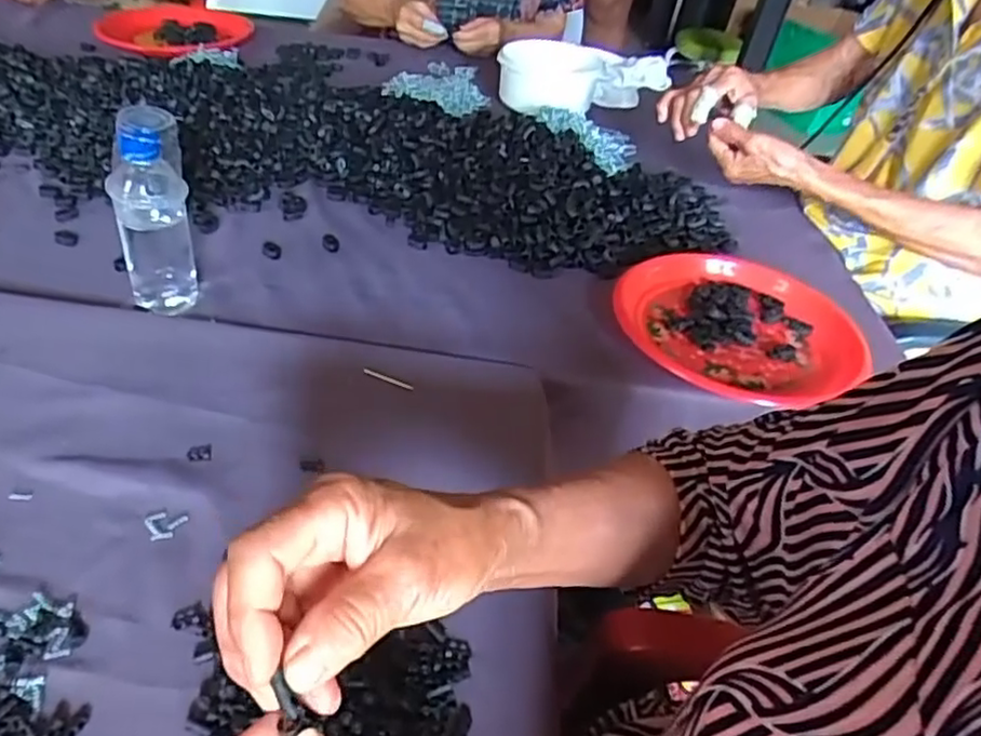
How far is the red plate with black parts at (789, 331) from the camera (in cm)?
69.5
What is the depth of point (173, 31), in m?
1.220
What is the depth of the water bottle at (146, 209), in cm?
62.0
